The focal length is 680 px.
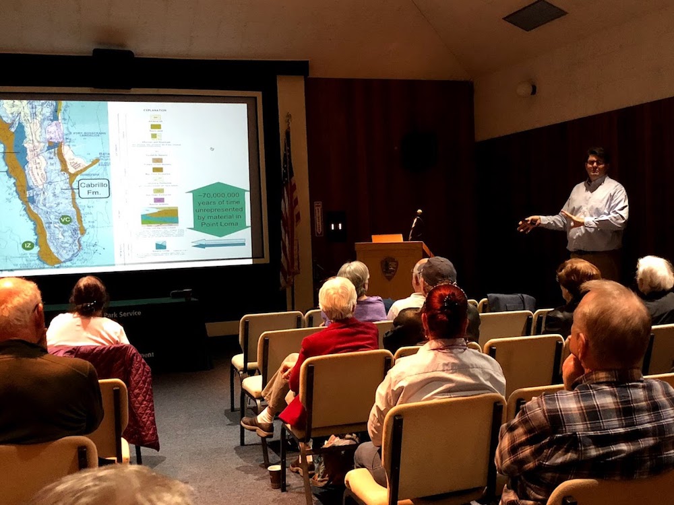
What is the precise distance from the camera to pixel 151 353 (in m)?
6.56

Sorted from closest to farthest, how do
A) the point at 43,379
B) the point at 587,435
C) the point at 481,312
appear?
the point at 587,435 < the point at 43,379 < the point at 481,312

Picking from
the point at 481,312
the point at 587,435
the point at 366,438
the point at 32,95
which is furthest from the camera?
the point at 32,95

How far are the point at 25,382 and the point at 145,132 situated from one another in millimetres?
5766

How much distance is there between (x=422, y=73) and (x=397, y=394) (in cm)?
709

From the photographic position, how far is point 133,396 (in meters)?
3.64

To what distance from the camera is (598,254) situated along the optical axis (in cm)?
642

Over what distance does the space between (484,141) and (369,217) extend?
6.10 feet

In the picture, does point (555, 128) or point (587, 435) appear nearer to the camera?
point (587, 435)

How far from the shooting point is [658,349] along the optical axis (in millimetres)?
3600

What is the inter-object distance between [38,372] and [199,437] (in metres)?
2.49

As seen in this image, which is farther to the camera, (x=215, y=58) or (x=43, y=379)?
(x=215, y=58)

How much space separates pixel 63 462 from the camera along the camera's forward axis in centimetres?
207

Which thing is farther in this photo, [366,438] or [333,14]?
[333,14]

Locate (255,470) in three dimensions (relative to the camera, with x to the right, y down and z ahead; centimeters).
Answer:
(-46, 123, 385)

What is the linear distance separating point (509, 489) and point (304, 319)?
2989mm

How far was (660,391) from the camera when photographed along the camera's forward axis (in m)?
1.76

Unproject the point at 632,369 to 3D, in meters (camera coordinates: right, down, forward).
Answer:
(0.76, 0.30, 1.76)

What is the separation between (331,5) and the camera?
7.63 m

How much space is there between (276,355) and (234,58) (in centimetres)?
506

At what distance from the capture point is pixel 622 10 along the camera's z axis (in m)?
6.43

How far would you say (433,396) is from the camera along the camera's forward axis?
2408 millimetres

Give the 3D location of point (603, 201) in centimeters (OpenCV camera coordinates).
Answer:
(245, -47, 630)
